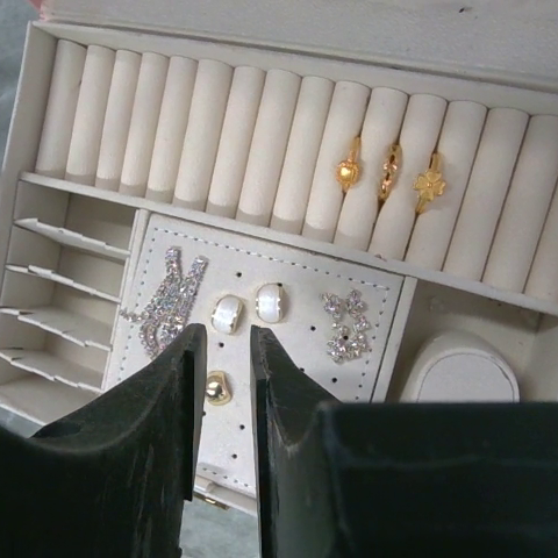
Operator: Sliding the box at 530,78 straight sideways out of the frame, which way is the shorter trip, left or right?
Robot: right
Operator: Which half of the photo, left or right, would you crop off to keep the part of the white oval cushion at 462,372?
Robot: left
